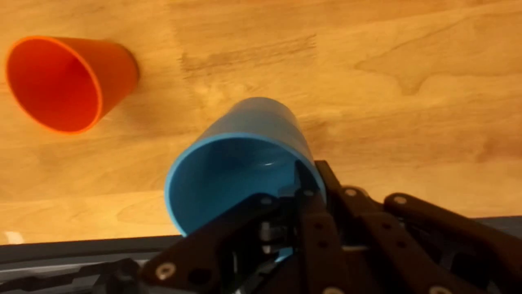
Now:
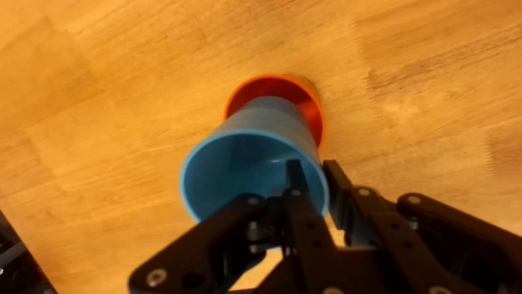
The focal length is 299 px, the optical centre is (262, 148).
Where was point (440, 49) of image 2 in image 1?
[239, 46]
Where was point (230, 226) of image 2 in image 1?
on the gripper
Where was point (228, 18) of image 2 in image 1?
out of view
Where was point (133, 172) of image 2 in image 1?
out of view
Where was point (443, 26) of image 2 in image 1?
[242, 26]
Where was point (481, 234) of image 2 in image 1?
on the gripper
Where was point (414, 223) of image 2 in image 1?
on the gripper
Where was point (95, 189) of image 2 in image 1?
out of view
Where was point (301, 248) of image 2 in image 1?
on the gripper
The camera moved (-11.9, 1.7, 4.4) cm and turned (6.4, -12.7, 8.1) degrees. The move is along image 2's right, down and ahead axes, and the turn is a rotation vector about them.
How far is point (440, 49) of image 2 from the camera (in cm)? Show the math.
Same point in image 1: (239, 46)
Lens distortion: small
Without the rotation = (239, 46) rotated by (-6.4, 12.7, -8.1) degrees = (294, 81)
Shift in x = 294 - 440 = -146 px
Pixels from centre = 294 - 262 = 32 px
Depth = (focal length * move right - pixels from centre * move ahead) / shift = (299 * (-11.9) - 32 * 4.4) / (-146) = (-3558.1 - 140.8) / (-146) = -3698.9 / (-146) = 25.3 cm
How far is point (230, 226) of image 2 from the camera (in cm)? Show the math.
Same point in image 1: it moves with the camera, so can't triangulate
Depth by eye: about 10.3 cm
